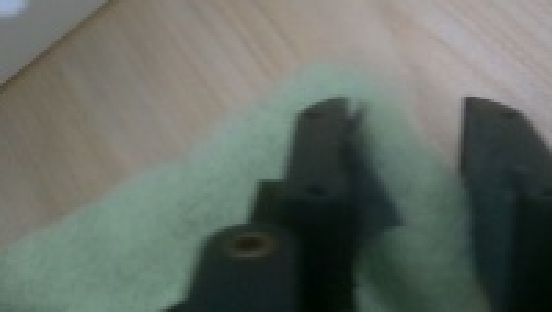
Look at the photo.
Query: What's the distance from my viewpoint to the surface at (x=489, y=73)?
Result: I'd estimate 4.7 in.
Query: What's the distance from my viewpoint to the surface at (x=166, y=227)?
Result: I'd estimate 4.5 in.
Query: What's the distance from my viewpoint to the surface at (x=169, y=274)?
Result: I'd estimate 4.4 in.
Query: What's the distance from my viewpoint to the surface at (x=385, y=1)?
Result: I'd estimate 5.1 in.
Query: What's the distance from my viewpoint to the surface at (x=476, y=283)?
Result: I'd estimate 3.6 in.
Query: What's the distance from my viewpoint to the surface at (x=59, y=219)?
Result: I'd estimate 5.5 in.
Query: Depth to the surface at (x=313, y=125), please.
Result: 3.8 in or so.
